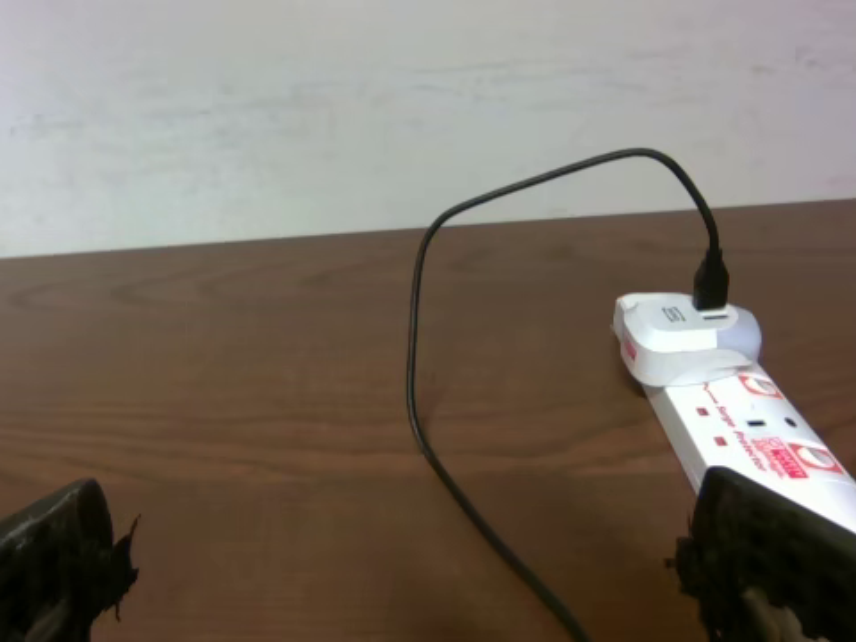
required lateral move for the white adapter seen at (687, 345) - Right.
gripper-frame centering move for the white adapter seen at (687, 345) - Right by 16.1cm and down by 7.3cm.
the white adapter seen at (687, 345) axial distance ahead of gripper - 21.0cm.
